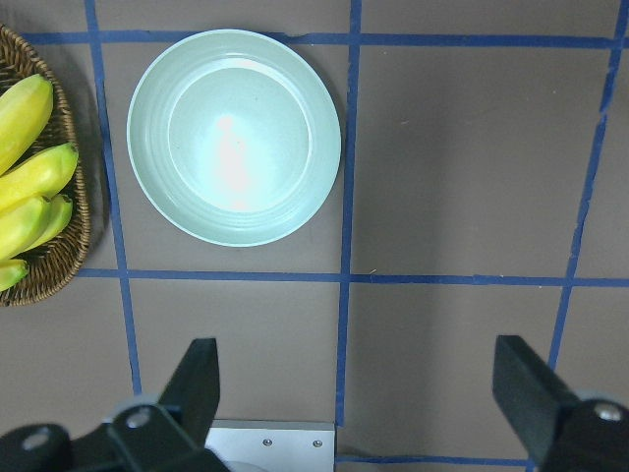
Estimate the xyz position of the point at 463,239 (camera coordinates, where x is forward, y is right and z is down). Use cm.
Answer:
(47.8, 14.7, 0.5)

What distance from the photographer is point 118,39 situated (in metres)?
0.421

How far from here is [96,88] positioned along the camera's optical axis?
0.435 m

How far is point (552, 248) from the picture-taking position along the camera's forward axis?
0.480 metres

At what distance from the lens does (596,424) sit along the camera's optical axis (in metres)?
0.093

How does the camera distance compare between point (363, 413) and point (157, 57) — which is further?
point (363, 413)

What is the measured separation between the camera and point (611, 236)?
47.5 cm

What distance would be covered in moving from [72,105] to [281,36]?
212mm

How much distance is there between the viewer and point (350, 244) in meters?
0.482

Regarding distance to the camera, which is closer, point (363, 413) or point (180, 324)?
point (180, 324)

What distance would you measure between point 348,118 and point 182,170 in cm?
16.9

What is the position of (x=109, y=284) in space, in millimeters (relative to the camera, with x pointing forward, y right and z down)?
(501, -231, 54)

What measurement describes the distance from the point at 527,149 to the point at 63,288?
1.661ft

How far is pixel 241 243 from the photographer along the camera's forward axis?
45.6 cm

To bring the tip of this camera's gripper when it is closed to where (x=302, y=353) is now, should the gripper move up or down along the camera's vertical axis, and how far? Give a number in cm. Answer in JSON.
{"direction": "down", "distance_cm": 9.7}

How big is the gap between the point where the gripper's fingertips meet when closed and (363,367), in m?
0.390

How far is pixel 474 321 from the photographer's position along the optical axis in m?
0.509

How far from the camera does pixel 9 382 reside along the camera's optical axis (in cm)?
54.5

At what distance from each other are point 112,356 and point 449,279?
391 mm

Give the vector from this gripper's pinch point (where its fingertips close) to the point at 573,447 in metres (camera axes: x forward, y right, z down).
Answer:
(-0.077, 0.034, 0.000)

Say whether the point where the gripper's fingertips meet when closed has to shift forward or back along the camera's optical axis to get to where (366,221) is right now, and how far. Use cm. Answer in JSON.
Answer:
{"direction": "forward", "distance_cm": 31.4}

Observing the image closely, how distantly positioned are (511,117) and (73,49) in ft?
1.361

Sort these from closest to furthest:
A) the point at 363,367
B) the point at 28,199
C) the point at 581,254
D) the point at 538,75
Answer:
the point at 28,199
the point at 538,75
the point at 581,254
the point at 363,367

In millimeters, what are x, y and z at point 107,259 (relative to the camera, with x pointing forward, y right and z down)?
(491, -229, 26)

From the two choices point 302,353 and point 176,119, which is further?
point 302,353

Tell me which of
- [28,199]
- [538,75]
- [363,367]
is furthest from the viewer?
[363,367]

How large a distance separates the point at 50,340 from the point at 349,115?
0.420 meters
